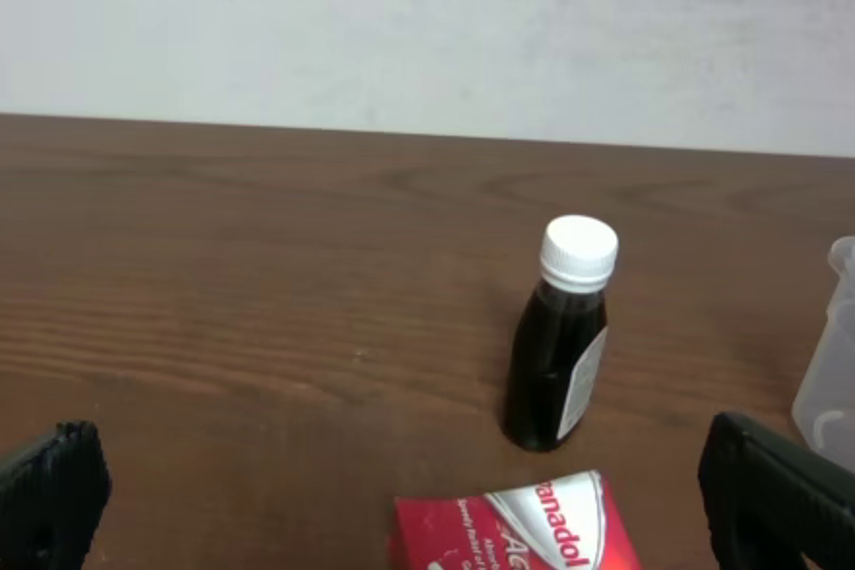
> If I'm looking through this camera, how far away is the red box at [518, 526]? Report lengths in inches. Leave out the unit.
9.0
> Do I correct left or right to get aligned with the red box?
right
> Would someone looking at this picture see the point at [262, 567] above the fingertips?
no
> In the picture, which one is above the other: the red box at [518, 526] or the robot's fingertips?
the robot's fingertips
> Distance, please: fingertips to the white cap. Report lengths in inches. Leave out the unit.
7.0
